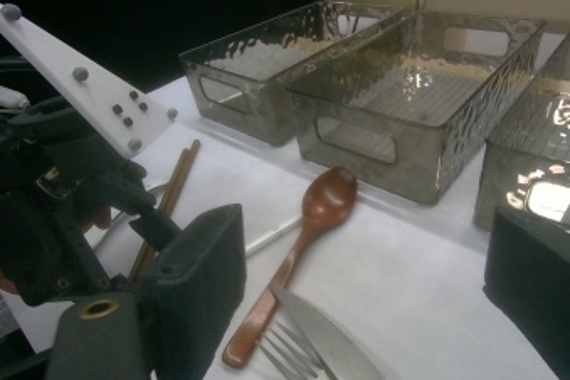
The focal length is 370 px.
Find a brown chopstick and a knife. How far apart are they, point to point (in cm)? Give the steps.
Brown chopstick: pixel (185, 165), depth ≈ 38.7 cm
Knife: pixel (358, 375), depth ≈ 20.1 cm
Difference in the image plane ≈ 21.7 cm
Depth difference = 38.7 - 20.1 = 18.6 cm
Straight-line distance = √(difference in the image plane² + depth difference²) = √(21.7² + 18.6²) = 28.6 cm
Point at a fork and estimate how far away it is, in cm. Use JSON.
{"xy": [301, 367], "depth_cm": 21.5}
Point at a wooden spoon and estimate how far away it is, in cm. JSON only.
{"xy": [328, 197], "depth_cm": 29.9}
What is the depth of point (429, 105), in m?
0.430
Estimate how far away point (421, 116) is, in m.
0.412
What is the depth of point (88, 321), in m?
0.055
